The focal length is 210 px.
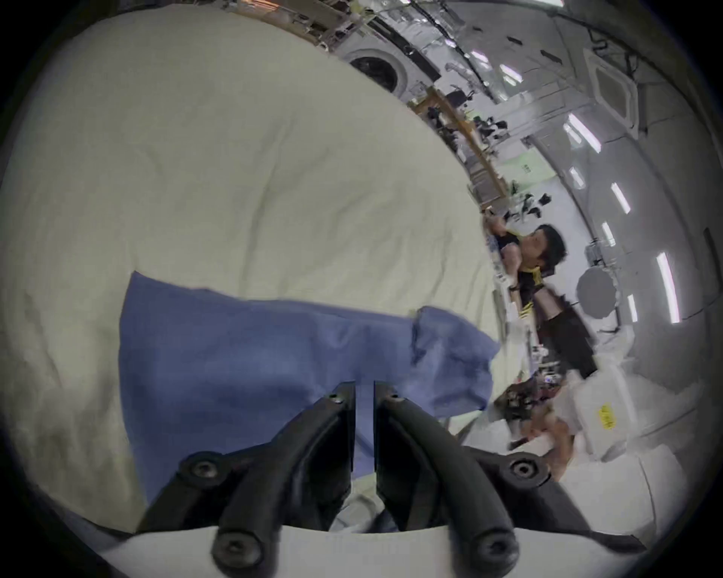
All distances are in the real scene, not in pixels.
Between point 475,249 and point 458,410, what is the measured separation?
1.547ft

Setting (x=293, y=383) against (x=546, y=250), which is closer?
(x=293, y=383)

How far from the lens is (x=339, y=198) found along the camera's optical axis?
0.242 m

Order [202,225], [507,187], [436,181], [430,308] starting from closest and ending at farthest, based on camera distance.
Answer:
[202,225]
[430,308]
[436,181]
[507,187]

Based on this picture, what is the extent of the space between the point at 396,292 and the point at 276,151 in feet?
0.721

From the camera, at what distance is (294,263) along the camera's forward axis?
179mm

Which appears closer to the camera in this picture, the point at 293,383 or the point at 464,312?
the point at 293,383

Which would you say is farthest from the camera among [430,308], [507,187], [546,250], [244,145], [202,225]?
[507,187]

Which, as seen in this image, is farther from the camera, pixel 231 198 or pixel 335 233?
pixel 335 233

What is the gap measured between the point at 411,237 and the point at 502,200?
8.199 ft

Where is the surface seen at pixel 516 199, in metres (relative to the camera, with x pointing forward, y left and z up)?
(3.152, -2.937, 1.714)

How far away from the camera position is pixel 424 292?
0.307 meters

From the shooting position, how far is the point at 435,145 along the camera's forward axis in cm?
75.3

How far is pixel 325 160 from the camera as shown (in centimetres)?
24.4

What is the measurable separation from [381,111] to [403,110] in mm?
307

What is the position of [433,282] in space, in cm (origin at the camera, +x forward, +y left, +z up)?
(33.5, -11.6, 1.1)

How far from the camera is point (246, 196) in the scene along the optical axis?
6.35 inches

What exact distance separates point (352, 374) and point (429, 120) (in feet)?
23.026

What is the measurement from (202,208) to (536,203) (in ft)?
14.915

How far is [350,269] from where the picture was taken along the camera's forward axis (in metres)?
0.221

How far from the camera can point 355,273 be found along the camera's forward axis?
224 mm

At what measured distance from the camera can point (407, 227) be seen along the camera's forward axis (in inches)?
12.97

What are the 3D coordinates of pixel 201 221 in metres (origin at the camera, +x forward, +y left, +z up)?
(0.130, 0.123, 0.053)
